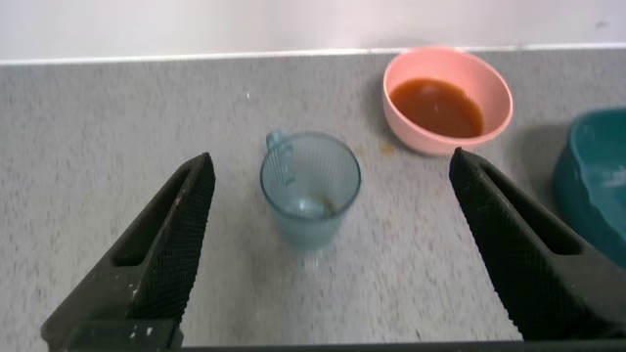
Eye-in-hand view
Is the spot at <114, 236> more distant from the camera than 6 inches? yep
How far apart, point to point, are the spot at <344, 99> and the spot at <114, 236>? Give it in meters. around 0.334 meters
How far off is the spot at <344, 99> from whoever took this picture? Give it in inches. around 17.7 inches
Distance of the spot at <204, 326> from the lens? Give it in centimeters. around 30.1 centimeters
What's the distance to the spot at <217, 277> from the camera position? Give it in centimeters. around 32.4 centimeters
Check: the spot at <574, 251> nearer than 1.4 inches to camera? nope
